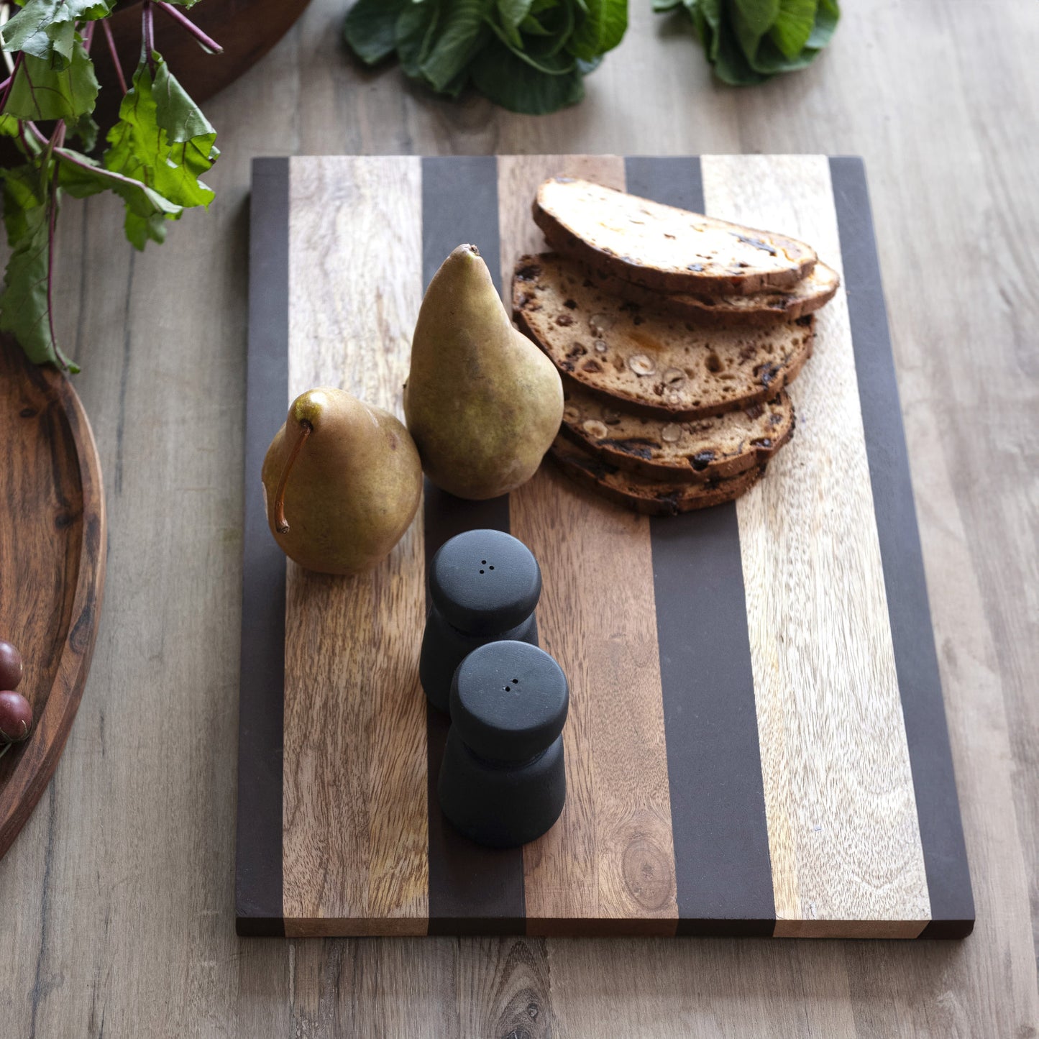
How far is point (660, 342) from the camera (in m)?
1.051
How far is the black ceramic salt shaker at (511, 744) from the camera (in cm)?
90.5
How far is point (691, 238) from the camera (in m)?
1.062
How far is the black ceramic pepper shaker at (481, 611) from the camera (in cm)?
92.9
